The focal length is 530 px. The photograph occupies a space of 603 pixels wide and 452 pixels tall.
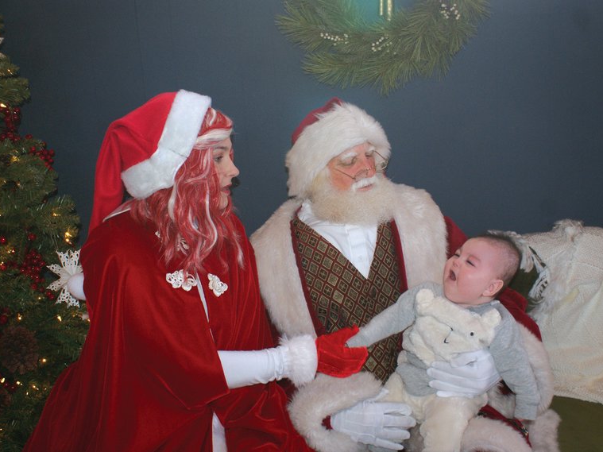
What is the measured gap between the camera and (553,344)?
2.92 meters

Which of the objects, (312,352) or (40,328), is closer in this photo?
(312,352)

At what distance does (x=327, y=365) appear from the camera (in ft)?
7.06

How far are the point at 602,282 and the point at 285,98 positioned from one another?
6.83 feet

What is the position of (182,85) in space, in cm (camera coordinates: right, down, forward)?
(-72, -85, 324)

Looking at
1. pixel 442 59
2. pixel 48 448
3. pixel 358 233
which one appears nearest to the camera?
pixel 48 448

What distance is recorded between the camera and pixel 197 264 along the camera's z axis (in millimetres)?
2053

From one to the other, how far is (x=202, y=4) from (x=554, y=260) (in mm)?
2487

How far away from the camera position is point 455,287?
7.04 feet

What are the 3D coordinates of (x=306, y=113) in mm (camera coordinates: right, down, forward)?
(30, -701, 3301)

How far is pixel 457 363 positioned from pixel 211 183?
121cm

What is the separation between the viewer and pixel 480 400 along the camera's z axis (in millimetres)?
2196

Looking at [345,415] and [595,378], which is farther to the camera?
[595,378]

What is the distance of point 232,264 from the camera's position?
224cm

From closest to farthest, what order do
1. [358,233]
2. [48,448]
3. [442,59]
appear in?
1. [48,448]
2. [358,233]
3. [442,59]

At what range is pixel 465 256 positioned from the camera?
2146 mm

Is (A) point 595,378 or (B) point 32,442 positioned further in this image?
(A) point 595,378

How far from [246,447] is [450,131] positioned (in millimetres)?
2268

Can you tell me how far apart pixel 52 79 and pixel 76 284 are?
1.71m

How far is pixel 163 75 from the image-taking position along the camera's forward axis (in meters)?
3.22

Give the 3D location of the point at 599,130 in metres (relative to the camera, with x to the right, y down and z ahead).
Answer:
(1.91, -0.61, 3.38)

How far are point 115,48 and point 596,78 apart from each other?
2970mm

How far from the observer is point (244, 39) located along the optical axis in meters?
3.19
